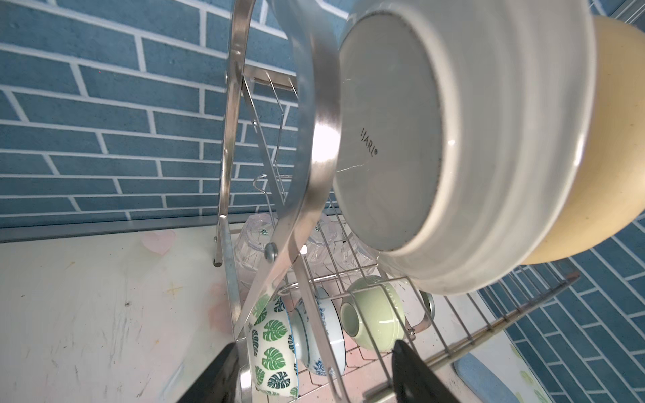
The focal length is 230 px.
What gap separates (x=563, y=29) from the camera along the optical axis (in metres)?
0.070

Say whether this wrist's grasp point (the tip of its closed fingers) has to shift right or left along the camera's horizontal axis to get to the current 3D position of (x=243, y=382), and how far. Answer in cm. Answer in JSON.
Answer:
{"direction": "left", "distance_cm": 7.3}

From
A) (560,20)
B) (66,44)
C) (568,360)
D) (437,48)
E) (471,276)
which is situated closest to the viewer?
(560,20)

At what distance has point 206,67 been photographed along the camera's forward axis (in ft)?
0.935

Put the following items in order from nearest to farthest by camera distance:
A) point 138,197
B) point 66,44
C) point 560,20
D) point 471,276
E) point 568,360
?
point 560,20
point 471,276
point 66,44
point 138,197
point 568,360

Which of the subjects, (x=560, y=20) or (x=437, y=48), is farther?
(x=437, y=48)

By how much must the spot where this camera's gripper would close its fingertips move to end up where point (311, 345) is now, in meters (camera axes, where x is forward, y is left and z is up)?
(0.197, 0.002, -0.100)

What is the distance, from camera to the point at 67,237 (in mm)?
376

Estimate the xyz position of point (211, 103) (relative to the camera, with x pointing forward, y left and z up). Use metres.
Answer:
(0.321, 0.146, 0.155)

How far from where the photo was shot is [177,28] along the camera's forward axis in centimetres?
24.7

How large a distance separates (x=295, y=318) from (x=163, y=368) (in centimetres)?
20.5

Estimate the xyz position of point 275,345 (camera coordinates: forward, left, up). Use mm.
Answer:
(260, 43, -134)

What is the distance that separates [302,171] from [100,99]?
34.1 cm

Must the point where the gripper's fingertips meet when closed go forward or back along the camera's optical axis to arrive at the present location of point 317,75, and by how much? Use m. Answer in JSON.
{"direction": "back", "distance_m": 0.023}

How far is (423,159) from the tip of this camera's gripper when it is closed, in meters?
0.097

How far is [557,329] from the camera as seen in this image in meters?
0.590

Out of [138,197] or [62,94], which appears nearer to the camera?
[62,94]

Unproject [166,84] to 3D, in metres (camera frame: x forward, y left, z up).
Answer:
(0.284, 0.185, 0.160)

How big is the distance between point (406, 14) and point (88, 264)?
50.2cm

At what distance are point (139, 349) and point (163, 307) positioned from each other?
59 millimetres

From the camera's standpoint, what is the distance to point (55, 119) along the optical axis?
0.273m

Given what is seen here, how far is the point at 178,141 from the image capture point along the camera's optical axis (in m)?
0.349

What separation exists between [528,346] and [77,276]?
1056mm

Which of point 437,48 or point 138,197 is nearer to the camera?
point 437,48

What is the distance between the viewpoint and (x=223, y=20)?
255 mm

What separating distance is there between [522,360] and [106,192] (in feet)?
3.497

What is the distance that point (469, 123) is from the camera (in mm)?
91
